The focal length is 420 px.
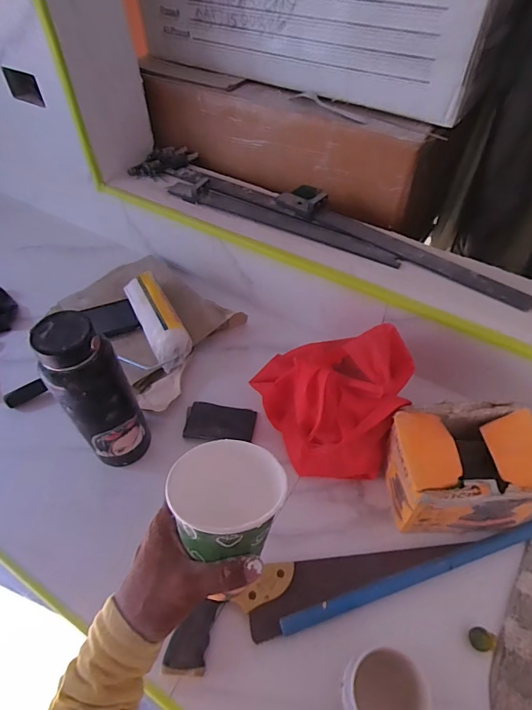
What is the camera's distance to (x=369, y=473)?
648mm

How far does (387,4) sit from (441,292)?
47.3cm

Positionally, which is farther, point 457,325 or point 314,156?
point 314,156

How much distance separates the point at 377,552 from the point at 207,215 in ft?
2.280

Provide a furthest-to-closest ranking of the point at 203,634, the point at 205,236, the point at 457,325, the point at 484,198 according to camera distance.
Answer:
the point at 484,198, the point at 205,236, the point at 457,325, the point at 203,634

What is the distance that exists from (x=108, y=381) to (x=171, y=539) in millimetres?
263

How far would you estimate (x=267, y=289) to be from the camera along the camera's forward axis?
85.6 cm

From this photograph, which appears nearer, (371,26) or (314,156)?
(371,26)

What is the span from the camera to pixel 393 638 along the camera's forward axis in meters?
0.531

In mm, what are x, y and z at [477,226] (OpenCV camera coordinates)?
(601, -366, 1200)

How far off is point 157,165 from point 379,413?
31.37 inches

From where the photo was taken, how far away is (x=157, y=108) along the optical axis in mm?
1020

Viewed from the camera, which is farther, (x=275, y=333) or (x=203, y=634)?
(x=275, y=333)

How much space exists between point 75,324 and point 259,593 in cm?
41.7

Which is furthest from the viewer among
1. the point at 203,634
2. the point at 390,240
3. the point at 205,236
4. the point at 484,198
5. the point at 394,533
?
the point at 484,198

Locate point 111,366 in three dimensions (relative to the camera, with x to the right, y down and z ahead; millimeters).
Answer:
(-198, 15, 540)

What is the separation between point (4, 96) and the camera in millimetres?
1218

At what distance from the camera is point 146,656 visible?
324 mm

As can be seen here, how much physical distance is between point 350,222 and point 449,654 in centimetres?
70.3

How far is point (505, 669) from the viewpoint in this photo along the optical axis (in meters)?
0.510

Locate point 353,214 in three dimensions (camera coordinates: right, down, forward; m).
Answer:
(0.187, -0.300, 0.904)

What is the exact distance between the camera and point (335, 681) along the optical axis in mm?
505

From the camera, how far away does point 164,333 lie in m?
0.773
